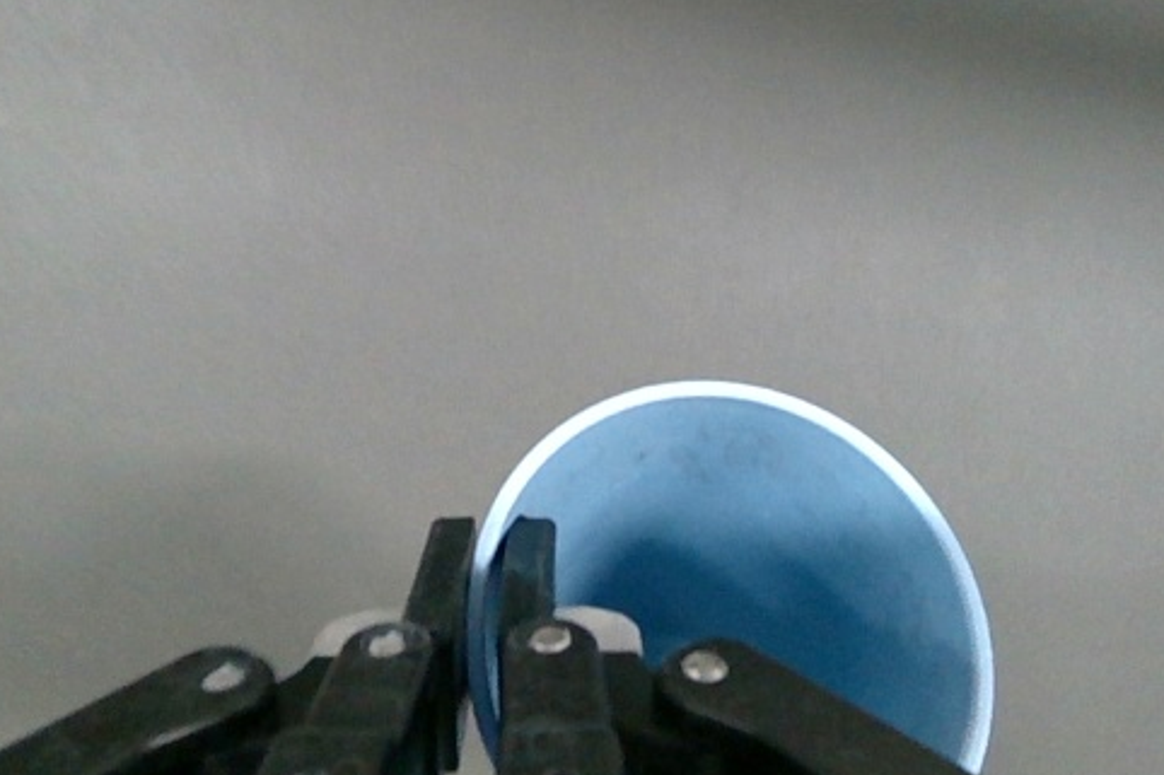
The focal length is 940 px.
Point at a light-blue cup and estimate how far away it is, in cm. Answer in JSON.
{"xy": [720, 510], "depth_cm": 18.7}
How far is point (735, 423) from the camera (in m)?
0.171
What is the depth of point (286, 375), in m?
0.341
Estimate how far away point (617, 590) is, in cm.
20.8
